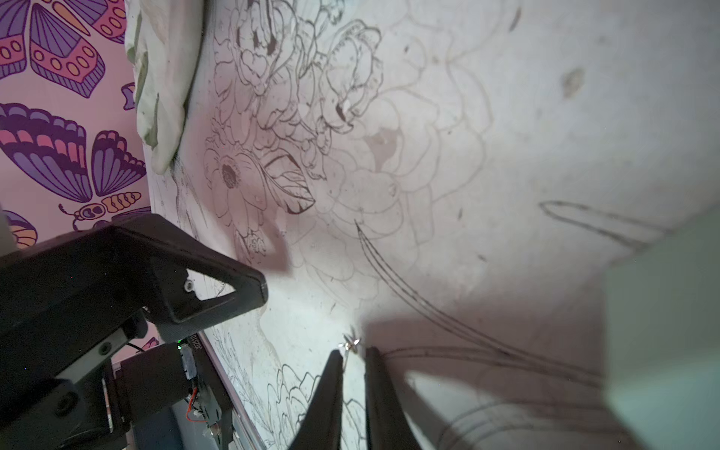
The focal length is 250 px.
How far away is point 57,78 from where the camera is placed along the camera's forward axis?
1.225ft

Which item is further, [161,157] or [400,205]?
[161,157]

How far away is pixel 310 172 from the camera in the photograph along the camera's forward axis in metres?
0.109

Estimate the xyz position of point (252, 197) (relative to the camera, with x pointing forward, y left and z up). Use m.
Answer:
(0.151, 0.061, 0.012)

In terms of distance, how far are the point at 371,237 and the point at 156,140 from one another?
0.286 m

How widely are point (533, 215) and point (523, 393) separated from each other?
0.041 metres

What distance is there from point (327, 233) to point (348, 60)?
60 millimetres

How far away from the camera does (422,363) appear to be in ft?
0.268

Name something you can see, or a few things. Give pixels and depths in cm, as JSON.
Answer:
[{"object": "small star-shaped earring", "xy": [352, 342], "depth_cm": 10.5}, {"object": "bench", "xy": [506, 117], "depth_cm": 5.6}]

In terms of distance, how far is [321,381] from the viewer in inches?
3.02

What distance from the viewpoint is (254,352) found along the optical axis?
0.185 meters

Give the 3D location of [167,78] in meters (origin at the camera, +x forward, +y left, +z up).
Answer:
(0.200, 0.148, 0.105)

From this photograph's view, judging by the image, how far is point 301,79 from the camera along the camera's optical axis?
104 millimetres

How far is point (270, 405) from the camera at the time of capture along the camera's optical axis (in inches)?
6.99

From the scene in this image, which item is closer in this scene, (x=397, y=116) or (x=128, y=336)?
(x=397, y=116)

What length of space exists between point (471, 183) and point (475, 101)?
1.8cm

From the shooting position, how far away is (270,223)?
140 mm

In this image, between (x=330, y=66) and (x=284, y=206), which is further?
(x=284, y=206)
